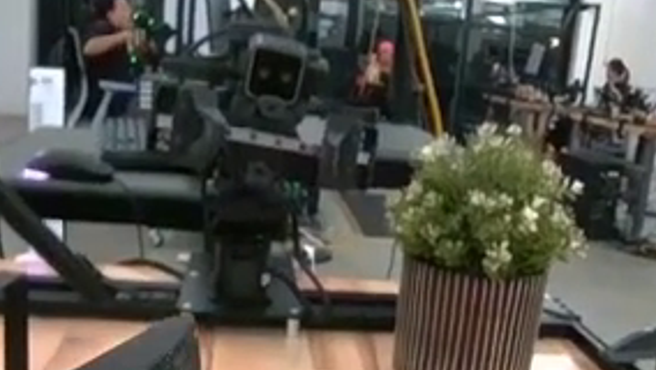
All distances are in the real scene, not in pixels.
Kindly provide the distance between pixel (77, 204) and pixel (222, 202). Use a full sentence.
A straight line from pixel (77, 204) to pixel (222, 202) would be 36.2 centimetres long.
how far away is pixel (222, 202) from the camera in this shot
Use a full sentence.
The camera is separated from pixel (222, 202) by 74.2 centimetres.
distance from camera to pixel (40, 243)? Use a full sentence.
The depth at pixel (40, 243) is 73.6 centimetres.
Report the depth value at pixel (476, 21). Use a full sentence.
The depth at pixel (476, 21) is 488.6 centimetres.
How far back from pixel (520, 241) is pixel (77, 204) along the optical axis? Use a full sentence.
Pixel (77, 204) is more remote from the camera than pixel (520, 241) by 41.4 centimetres.
